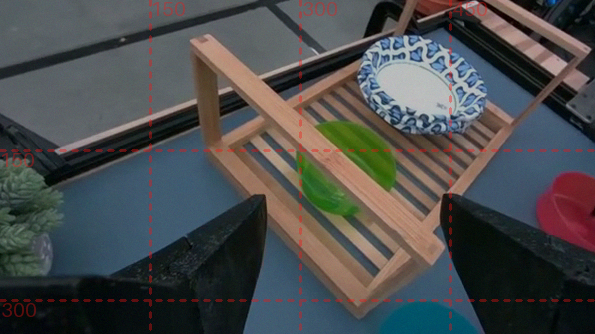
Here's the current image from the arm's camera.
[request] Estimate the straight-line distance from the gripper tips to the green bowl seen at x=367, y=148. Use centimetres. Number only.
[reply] 31.8
